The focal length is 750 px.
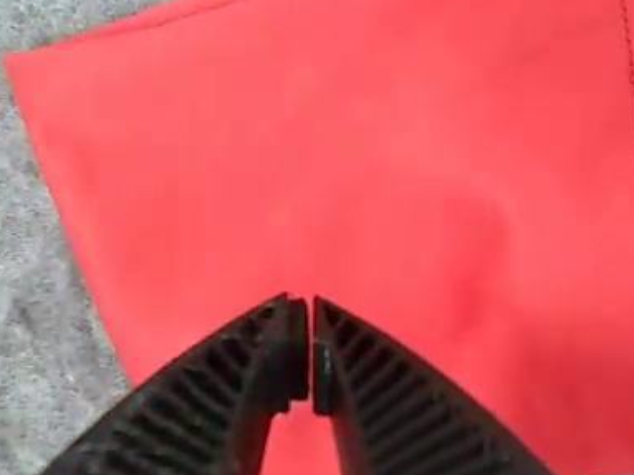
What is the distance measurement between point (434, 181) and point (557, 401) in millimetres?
65

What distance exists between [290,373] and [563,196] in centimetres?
9.1

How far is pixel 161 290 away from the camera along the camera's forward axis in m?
0.198

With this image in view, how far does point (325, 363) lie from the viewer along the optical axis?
12.5cm

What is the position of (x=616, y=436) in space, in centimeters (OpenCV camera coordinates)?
(7.7, 5.1, 19.3)

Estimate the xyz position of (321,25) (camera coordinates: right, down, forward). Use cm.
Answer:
(0.1, -5.2, 18.2)

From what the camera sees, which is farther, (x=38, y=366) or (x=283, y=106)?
(x=38, y=366)

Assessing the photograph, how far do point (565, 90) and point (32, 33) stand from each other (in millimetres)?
142

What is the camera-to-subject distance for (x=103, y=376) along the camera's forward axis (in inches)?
8.73

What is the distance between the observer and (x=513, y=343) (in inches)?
7.57

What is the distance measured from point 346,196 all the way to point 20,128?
0.308 feet

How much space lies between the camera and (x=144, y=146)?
19.2 cm

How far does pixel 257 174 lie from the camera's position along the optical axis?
0.191 meters

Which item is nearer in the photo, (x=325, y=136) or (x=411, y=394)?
(x=411, y=394)

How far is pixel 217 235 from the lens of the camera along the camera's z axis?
0.639 feet

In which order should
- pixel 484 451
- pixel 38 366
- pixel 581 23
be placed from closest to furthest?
pixel 484 451 → pixel 581 23 → pixel 38 366

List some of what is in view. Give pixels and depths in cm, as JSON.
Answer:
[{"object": "red shirt", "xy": [396, 194], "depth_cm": 18.9}]

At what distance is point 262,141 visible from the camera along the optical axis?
7.45 inches
